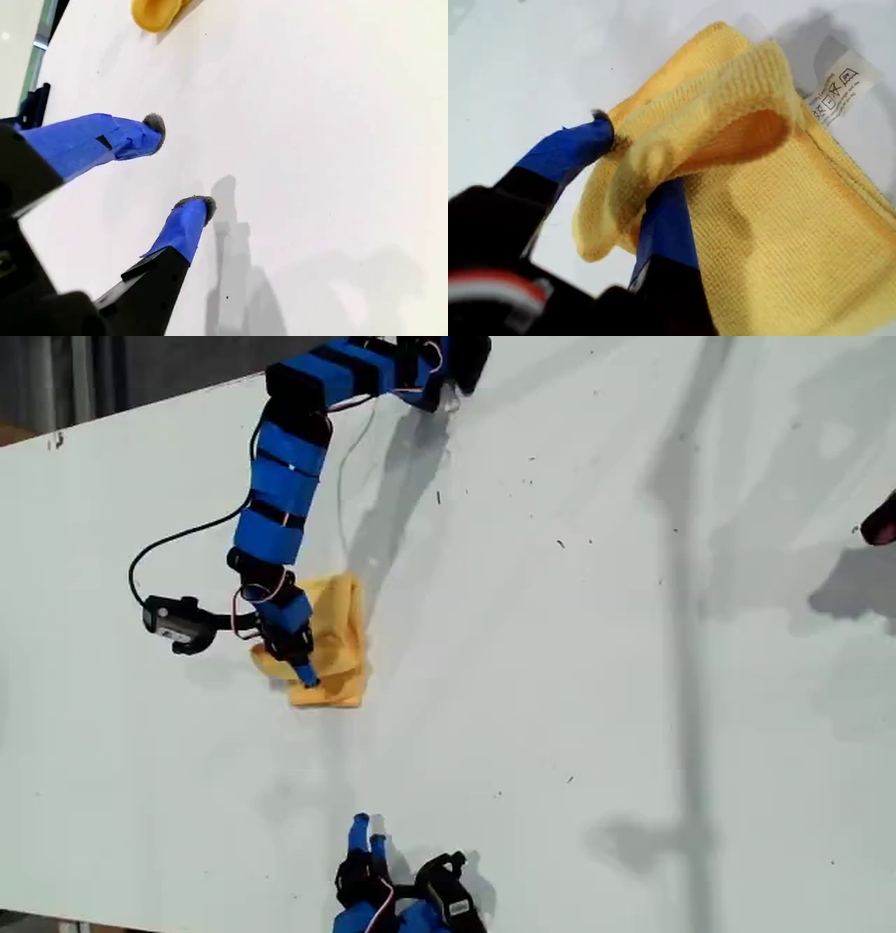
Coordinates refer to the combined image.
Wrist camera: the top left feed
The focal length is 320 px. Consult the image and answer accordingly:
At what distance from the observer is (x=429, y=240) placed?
0.10 m

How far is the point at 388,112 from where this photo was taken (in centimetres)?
11.7

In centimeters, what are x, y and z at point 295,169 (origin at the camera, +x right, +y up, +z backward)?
(3.1, -0.1, -14.0)

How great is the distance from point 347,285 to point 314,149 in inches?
2.17

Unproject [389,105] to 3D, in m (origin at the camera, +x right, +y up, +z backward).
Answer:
(0.060, 0.023, -0.117)

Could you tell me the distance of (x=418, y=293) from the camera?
0.10 meters

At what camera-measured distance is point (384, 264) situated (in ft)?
0.35

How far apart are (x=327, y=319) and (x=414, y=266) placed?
3.7 cm

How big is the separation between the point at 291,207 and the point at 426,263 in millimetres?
53

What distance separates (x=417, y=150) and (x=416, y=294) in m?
0.05

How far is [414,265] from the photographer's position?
0.336 ft

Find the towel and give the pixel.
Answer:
(154, 12)

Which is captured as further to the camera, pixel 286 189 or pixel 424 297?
pixel 286 189

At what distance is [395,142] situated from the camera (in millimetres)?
113

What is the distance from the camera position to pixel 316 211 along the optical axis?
0.13m

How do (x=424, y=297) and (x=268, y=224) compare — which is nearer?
(x=424, y=297)

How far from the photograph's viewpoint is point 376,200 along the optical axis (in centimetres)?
11.4
